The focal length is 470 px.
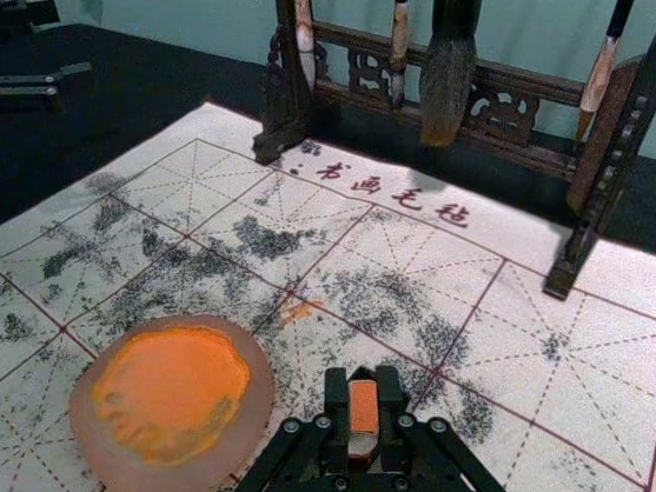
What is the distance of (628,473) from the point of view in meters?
0.201

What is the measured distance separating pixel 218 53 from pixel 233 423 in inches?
19.60

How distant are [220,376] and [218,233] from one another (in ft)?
0.424

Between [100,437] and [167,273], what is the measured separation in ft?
0.387

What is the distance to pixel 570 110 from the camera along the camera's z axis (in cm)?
37.4

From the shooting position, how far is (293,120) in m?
0.400

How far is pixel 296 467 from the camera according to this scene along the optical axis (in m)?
0.120

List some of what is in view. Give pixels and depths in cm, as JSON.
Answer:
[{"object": "block", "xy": [364, 405], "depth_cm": 14.9}]

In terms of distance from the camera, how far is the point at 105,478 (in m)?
0.209

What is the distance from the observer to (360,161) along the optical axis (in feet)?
1.273

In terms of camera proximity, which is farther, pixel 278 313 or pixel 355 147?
pixel 355 147

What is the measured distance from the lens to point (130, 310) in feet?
0.966

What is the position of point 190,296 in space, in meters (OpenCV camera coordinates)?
(-0.088, 0.032, 0.299)

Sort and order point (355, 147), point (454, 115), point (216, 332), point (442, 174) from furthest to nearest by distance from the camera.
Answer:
point (355, 147)
point (442, 174)
point (454, 115)
point (216, 332)

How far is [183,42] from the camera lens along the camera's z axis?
611 millimetres

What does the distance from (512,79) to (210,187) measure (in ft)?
0.787

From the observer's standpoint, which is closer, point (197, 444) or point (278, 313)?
point (197, 444)

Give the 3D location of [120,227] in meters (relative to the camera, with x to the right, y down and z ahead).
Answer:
(-0.156, -0.014, 0.353)
